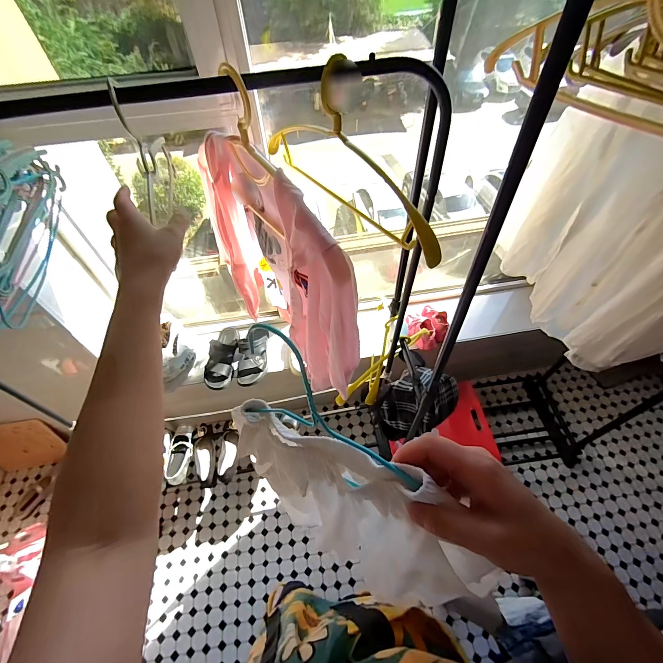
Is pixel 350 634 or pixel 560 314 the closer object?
pixel 350 634

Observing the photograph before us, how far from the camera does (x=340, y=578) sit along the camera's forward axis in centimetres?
64.2

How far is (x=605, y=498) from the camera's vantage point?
4.322ft

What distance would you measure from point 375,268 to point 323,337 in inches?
46.29

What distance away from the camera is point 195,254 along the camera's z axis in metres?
2.18

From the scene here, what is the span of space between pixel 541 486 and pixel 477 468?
4.791 feet

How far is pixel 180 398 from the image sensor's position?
4.758 ft

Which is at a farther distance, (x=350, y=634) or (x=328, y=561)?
(x=328, y=561)

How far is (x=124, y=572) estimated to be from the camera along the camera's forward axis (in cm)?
23.4

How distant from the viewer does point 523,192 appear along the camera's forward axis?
930 mm

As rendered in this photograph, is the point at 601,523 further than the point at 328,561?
Yes

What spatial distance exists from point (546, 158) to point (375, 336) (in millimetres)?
665

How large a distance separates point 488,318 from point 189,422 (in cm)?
143.4

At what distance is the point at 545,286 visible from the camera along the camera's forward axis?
3.256 feet

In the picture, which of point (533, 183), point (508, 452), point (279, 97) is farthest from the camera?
point (508, 452)

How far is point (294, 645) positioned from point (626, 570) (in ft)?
4.73

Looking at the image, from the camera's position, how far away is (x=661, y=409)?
1.50 m

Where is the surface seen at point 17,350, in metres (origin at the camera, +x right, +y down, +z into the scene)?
(-1.019, 0.062, 1.076)

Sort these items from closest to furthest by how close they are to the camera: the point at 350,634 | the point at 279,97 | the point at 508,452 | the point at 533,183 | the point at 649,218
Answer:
the point at 350,634 → the point at 649,218 → the point at 533,183 → the point at 279,97 → the point at 508,452

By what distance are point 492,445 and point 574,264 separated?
0.81 m

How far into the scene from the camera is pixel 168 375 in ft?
3.74

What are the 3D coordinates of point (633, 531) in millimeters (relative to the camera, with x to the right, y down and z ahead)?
(1144, 757, 1258)

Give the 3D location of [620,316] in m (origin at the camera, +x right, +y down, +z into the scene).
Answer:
(0.617, -0.033, 0.709)
